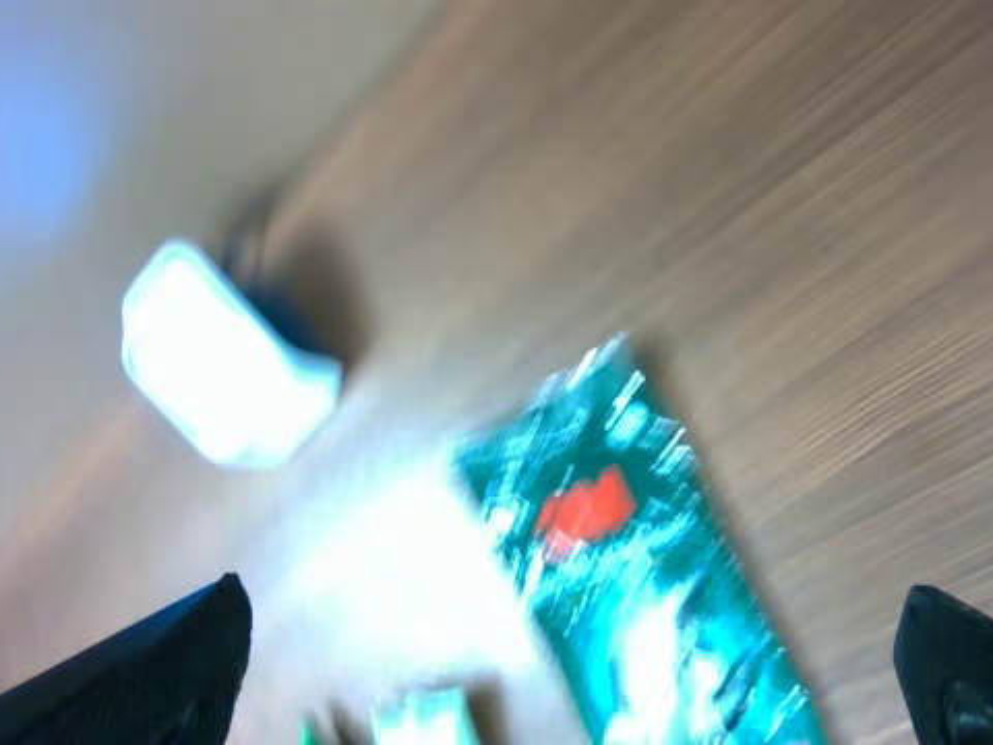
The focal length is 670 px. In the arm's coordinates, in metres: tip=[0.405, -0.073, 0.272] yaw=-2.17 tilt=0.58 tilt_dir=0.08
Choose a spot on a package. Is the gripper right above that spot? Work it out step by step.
Package: pixel (623, 568)
Where the gripper would land: (781, 444)
Offset right in the picture ≈ -0.090 m
Offset up in the picture ≈ -0.077 m
Picture right, in the arm's axes = (cos(yaw), sin(yaw)) = (cos(-2.17), sin(-2.17)) = (-0.564, -0.826)
Picture up, in the arm's axes = (-sin(yaw), cos(yaw)) = (0.826, -0.564)
Move = offset right · picture right + offset up · picture up = -0.090 · (-0.564, -0.826) + (-0.077) · (0.826, -0.564) = (-0.013, 0.118) m
New position = tip + move = (0.405, -0.073) + (-0.013, 0.118) = (0.392, 0.045) m
Length of the move = √((-0.013)² + 0.118²) = 0.119 m
Lined up (within 0.02 m)? 0.119 ≥ 0.02, so no
